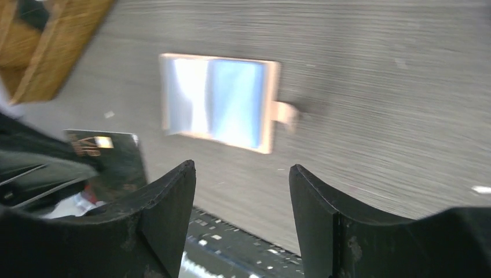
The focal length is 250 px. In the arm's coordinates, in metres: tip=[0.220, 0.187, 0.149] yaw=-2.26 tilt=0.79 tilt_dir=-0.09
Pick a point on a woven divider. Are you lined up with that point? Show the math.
Woven divider: pixel (77, 14)
Going straight down, the gripper lands at: (308, 127)
Offset right in the picture ≈ -0.310 m
Offset up in the picture ≈ 0.132 m
Picture right, in the arm's axes = (cos(yaw), sin(yaw)) = (cos(-2.26), sin(-2.26)) = (-0.636, -0.772)
Picture up, in the arm's axes = (-sin(yaw), cos(yaw)) = (0.772, -0.636)
Move = offset right × picture right + offset up × picture up = -0.310 × (-0.636, -0.772) + 0.132 × (0.772, -0.636) = (0.299, 0.155) m
Target = tip + move = (0.220, 0.187) + (0.299, 0.155) = (0.519, 0.342) m
Distance to move = √(0.299² + 0.155²) = 0.337 m
Lined up (within 0.02 m)? 0.337 ≥ 0.02, so no
